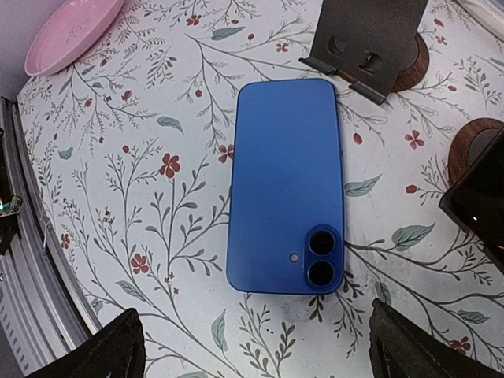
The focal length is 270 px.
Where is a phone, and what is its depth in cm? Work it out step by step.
Pixel: (286, 242)
Opposite edges: (231, 186), (342, 186)
Size in the image = 342 - 231 = 111 px
Actual size ~ 7.0 cm
Depth = focal length * actual size / size in the image = 270 * 7.0 / 111 = 17.0 cm
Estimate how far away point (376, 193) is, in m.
0.158
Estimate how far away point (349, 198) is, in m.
0.161
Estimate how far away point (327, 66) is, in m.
0.179
